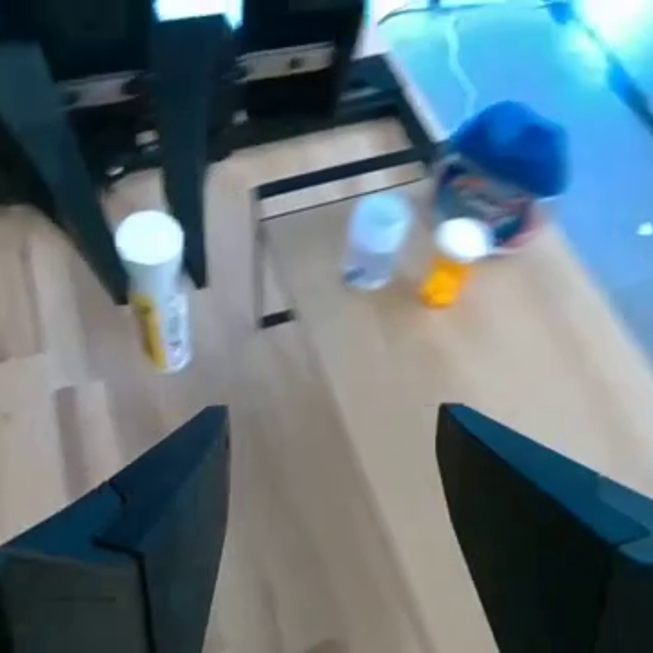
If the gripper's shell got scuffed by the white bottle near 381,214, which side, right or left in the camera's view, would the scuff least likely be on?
Left
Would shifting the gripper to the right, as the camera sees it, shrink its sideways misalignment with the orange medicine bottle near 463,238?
Yes
